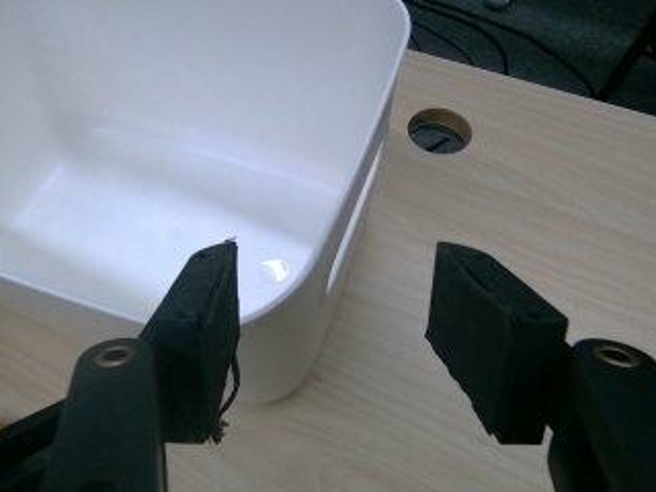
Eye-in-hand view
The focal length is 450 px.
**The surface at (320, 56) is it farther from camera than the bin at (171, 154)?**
no

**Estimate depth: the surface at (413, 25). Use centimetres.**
147 cm

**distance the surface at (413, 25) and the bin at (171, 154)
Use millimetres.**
1374 mm

